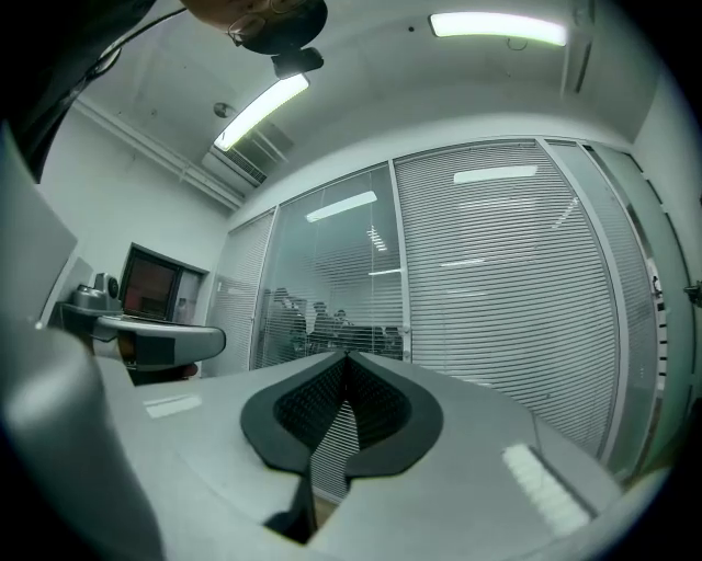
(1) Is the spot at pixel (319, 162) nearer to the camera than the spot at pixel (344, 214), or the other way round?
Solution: the spot at pixel (344, 214)
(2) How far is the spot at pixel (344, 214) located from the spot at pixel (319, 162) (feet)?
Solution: approx. 2.7 feet
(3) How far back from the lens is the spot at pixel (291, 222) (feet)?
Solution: approx. 4.2 feet
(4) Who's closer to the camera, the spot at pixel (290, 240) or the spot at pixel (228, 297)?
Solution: the spot at pixel (290, 240)
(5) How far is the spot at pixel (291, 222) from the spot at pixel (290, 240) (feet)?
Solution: approx. 0.6 feet
